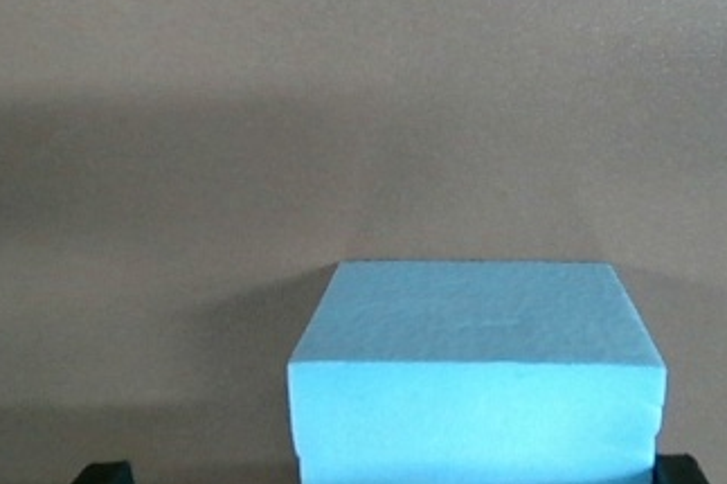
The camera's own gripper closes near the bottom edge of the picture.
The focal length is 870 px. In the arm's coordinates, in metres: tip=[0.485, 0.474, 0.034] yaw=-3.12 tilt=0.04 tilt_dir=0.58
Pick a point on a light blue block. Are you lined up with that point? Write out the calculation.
Light blue block: at (478, 401)
Going straight down, the gripper lands at: (393, 473)
Gap right in the picture ≈ 0.017 m
Gap up in the picture ≈ 0.024 m
Picture right, in the arm's axes = (cos(yaw), sin(yaw)) = (cos(-3.12), sin(-3.12)) = (-1.000, -0.022)
Picture up, in the arm's axes = (-sin(yaw), cos(yaw)) = (0.022, -1.000)
Move = gap right × picture right + gap up × picture up = 0.017 × (-1.000, -0.022) + 0.024 × (0.022, -1.000) = (-0.016, -0.024) m
New position = tip + move = (0.485, 0.474) + (-0.016, -0.024) = (0.469, 0.450) m
Length of the move = √((-0.016)² + (-0.024)²) = 0.029 m
Lined up (within 0.02 m)? 0.029 ≥ 0.02, so no
